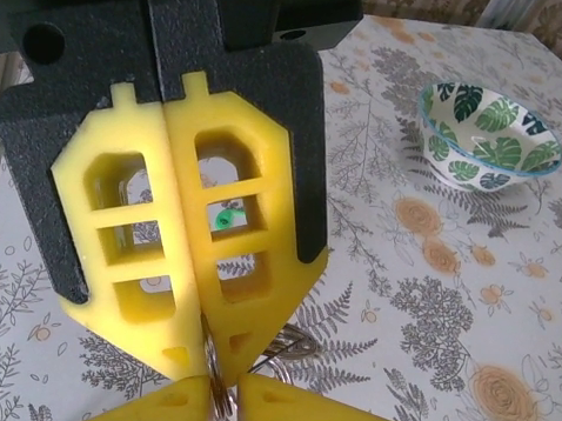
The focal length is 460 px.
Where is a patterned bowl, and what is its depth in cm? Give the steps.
Pixel: (492, 139)
Opposite edges: (422, 130), (561, 150)
Apparent size = sqrt((561 - 422)^2 + (150 - 130)^2) = 140 px
Actual size ≈ 11.8 cm
Distance from the camera = focal length * actual size / apparent size = 460 * 11.8 / 140 = 38.8 cm
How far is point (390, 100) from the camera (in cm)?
48.4
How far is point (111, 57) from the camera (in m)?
0.073
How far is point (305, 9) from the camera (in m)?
0.107
